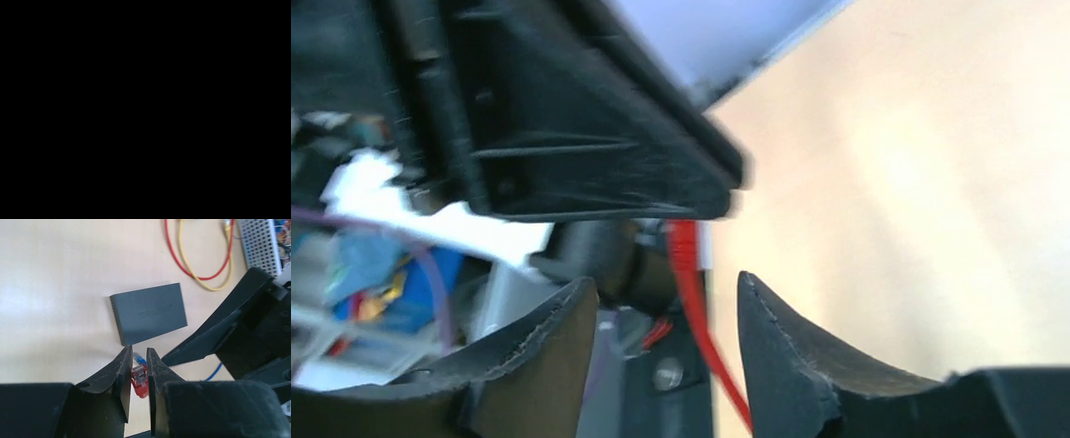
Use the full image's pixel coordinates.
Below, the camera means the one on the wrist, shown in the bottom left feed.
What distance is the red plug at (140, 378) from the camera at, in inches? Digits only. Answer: 5.9
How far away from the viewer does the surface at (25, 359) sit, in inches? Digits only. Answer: 10.8
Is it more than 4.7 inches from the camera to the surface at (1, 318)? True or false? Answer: true
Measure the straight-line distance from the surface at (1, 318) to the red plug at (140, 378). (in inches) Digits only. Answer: 9.5
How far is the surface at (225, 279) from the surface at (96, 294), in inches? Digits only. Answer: 14.5
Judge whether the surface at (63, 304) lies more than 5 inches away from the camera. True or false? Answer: true
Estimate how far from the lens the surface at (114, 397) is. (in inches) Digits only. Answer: 2.4
